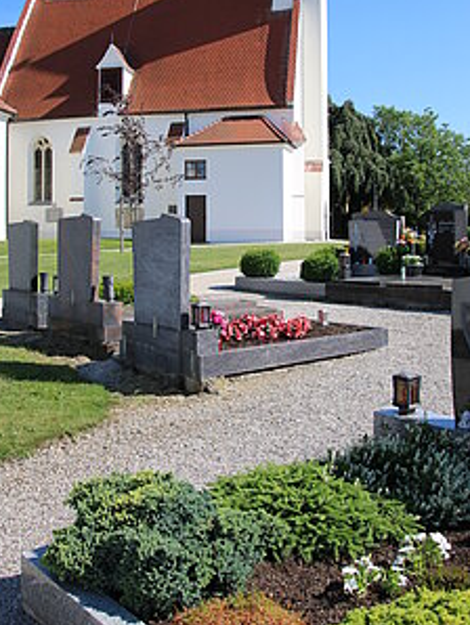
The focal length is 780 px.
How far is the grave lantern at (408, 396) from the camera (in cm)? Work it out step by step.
Endpoints: (403, 373), (403, 415)
True size ~ 30.6 cm
Apparent size = 415 - 373 = 42 px
Depth = focal length * true size / apparent size = 780 * 30.6 / 42 = 568.3 cm
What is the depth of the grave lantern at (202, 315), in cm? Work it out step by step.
Endpoints: (199, 301), (199, 329)
True size ~ 32.1 cm
Apparent size = 329 - 301 = 28 px
Depth = focal length * true size / apparent size = 780 * 32.1 / 28 = 894.2 cm
